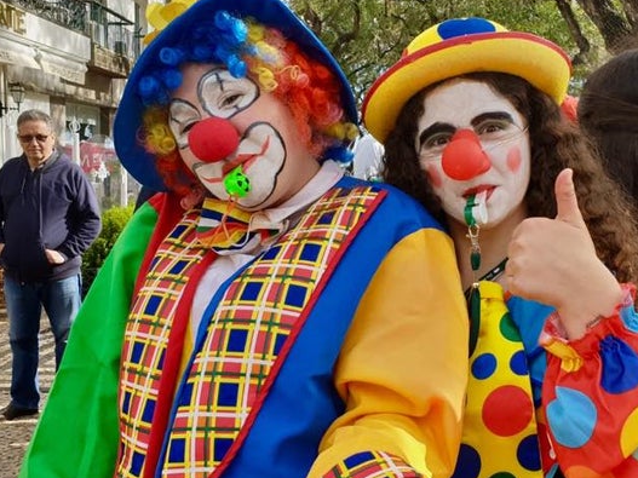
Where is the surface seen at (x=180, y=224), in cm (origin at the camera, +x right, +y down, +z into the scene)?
(-28, -3, 162)

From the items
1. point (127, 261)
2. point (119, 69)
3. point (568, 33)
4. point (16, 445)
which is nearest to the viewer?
point (127, 261)

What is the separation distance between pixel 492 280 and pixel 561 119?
34 centimetres

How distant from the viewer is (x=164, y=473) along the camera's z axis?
4.31ft

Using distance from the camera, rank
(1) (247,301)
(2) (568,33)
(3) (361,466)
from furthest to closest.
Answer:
(2) (568,33)
(1) (247,301)
(3) (361,466)

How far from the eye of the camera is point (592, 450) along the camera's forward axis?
3.69ft

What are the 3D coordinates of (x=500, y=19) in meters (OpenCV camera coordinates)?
(2.28, -2.76, 9.76)

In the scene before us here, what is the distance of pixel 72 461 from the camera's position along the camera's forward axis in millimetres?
1528

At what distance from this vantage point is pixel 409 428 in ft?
3.94

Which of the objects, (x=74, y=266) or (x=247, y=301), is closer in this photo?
(x=247, y=301)

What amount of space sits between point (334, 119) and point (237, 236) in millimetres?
302

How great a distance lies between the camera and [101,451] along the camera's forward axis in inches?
59.1

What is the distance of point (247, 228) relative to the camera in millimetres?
1476

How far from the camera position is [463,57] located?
1424mm

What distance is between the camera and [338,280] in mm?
1325

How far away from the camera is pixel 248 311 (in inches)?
52.8

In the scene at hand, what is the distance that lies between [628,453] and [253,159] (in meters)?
0.80

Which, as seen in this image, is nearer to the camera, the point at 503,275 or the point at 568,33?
the point at 503,275

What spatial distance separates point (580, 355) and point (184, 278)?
2.37 ft

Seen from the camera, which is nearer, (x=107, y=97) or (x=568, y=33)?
(x=568, y=33)

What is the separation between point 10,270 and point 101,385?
11.4 feet

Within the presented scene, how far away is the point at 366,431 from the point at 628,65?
93 cm

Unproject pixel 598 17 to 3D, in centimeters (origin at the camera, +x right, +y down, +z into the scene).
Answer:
(173, -138, 476)
